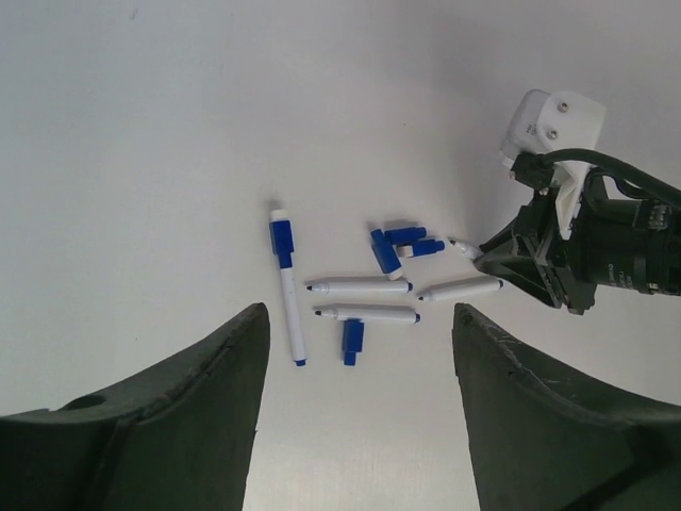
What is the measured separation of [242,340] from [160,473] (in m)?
0.045

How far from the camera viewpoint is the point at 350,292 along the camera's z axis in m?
0.351

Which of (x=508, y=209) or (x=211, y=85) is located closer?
(x=211, y=85)

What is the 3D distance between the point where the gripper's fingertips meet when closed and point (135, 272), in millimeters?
204

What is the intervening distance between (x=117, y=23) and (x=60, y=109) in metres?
0.068

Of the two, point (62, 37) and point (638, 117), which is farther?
point (638, 117)

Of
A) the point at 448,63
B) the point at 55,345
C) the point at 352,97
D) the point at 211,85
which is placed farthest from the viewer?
the point at 448,63

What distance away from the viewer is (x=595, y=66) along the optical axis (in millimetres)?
467

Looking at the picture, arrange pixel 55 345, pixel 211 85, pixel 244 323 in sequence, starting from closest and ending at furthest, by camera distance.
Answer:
pixel 244 323 → pixel 55 345 → pixel 211 85

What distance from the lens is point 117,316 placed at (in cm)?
29.5

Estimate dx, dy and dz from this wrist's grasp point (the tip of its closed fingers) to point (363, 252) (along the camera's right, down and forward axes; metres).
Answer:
(0.012, -0.020, 0.208)

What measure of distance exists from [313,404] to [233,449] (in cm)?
23.9

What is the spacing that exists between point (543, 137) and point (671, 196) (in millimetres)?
72

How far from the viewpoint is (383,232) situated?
36.5cm

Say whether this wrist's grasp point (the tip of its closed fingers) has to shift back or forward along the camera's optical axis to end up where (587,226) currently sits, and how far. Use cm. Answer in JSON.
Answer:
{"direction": "forward", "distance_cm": 12.7}

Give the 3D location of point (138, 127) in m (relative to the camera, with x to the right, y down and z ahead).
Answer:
(-0.131, -0.084, 0.305)

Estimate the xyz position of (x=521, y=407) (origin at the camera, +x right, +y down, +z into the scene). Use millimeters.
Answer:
(33, 27, 80)

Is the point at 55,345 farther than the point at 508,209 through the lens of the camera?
No

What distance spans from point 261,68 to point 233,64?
0.020m

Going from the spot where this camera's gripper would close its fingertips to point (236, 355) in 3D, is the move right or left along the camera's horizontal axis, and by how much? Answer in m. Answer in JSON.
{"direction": "left", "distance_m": 0.031}

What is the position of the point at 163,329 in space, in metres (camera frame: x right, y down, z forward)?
(-0.115, 0.048, 0.304)

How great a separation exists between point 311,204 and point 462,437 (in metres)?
0.233

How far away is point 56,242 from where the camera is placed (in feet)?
0.936

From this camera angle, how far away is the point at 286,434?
12.96 inches

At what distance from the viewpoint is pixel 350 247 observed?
355 millimetres

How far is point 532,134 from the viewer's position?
0.236 meters

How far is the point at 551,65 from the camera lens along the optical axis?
0.444m
